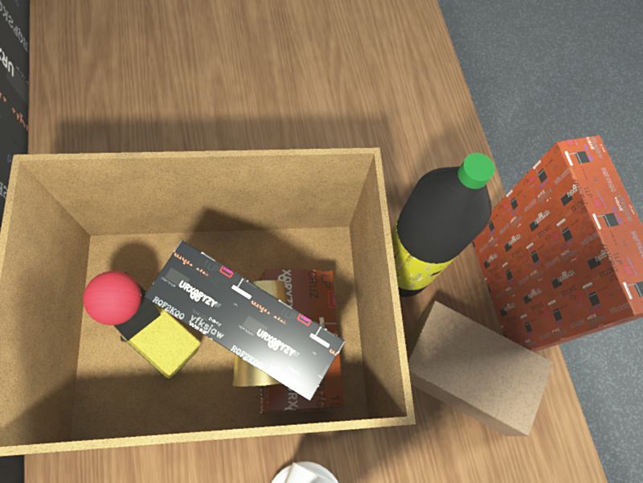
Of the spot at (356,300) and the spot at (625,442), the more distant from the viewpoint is the spot at (625,442).
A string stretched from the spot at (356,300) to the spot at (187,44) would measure 53.9 cm.
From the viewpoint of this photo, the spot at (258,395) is 67.5 cm away.
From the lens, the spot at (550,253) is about 58.9 cm away.
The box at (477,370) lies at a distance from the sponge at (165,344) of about 40.3 cm.
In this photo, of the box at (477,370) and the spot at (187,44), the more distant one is the spot at (187,44).
